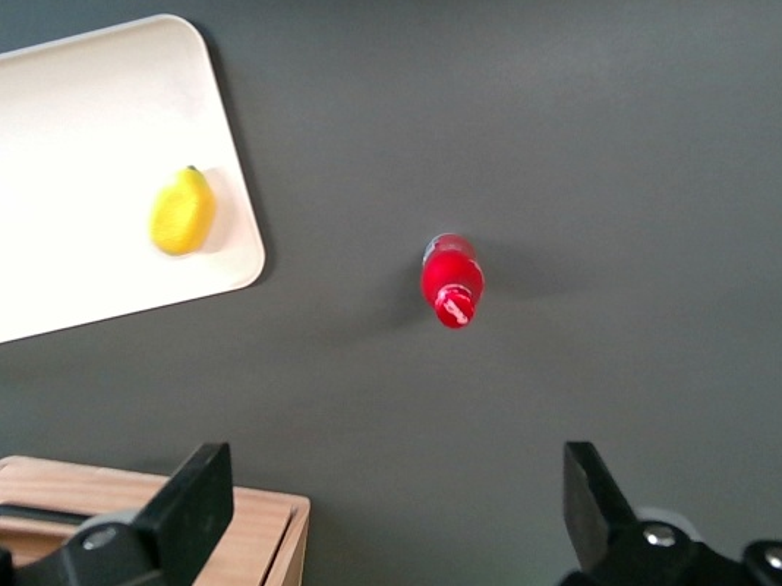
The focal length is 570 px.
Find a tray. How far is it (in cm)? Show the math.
Location: (73, 126)
Endpoints: (49, 45), (111, 316)
Apparent span = √((111 - 49)² + (316 - 45)²) = 278 px
Actual span ≈ 27.0 cm
Depth = focal length · actual span / apparent span = 570 · 27.0 / 278 = 55.4 cm
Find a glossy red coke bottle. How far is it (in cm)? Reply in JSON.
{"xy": [451, 273], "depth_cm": 42.8}
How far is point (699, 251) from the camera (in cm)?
57.4
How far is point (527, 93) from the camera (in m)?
0.544
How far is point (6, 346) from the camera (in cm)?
58.8
